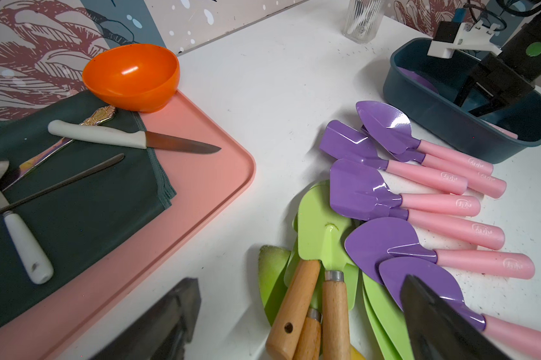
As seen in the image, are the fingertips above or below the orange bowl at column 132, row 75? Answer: below
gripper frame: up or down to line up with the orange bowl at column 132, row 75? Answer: up
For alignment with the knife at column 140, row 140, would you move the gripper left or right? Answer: left
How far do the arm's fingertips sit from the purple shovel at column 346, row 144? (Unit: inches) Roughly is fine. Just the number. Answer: 9
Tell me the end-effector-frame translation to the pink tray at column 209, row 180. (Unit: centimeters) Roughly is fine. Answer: 12 left / 5 down / 17 forward
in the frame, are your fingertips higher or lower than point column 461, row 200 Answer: lower
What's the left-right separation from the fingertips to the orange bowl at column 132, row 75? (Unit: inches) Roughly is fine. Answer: 10 left
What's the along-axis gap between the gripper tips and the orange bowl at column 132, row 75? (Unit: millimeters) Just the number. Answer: 280
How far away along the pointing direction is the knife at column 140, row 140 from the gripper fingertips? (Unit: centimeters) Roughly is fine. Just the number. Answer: 20
